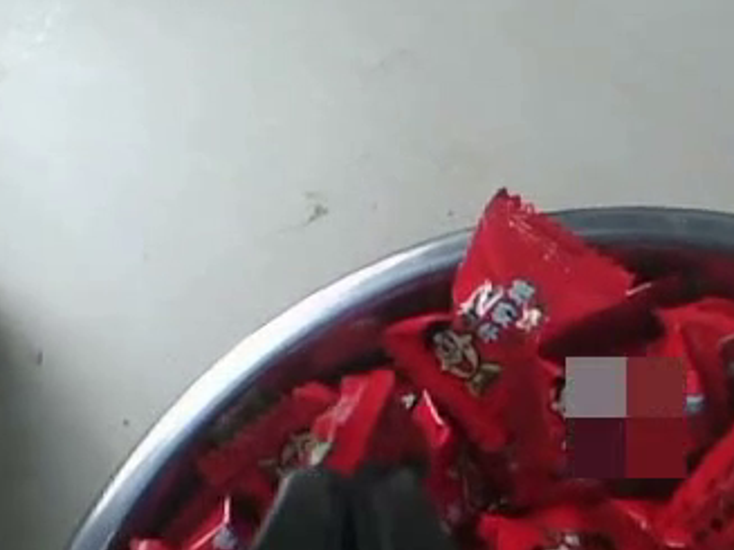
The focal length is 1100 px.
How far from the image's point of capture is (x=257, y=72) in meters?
0.291

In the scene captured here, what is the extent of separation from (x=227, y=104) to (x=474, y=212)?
0.239ft

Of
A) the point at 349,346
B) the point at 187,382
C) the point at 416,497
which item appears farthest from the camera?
the point at 187,382

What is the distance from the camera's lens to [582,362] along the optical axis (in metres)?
0.209

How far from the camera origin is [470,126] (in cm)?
27.4

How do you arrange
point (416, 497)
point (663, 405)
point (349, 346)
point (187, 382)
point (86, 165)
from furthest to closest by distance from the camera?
point (86, 165) → point (187, 382) → point (349, 346) → point (663, 405) → point (416, 497)

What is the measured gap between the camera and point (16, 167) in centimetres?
29.4

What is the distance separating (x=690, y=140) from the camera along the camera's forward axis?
0.262m

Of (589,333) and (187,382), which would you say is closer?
(589,333)

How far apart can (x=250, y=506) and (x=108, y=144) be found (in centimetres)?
11.4

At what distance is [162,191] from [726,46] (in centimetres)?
14.4

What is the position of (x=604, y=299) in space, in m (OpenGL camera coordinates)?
(0.045, -0.005, -0.208)

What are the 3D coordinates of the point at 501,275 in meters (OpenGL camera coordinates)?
(0.025, 0.000, -0.209)

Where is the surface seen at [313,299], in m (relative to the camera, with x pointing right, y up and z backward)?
(-0.011, -0.005, -0.226)

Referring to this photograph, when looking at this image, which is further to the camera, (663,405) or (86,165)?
(86,165)

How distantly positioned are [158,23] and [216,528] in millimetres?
147

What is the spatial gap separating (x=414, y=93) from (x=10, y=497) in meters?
0.139

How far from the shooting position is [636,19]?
0.276 meters

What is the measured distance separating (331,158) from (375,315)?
0.217 ft

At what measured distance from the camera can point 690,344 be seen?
0.211m

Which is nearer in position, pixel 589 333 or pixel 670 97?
pixel 589 333

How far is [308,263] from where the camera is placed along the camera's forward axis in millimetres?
268

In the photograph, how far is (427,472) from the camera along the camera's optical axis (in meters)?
0.214
